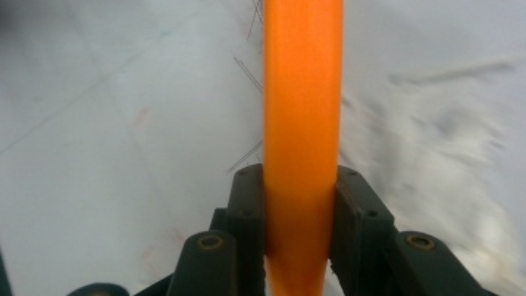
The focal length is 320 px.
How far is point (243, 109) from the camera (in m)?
0.180
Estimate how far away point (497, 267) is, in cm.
13.4
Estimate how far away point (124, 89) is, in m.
0.200
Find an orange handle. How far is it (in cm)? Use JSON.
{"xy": [301, 108], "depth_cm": 8.7}
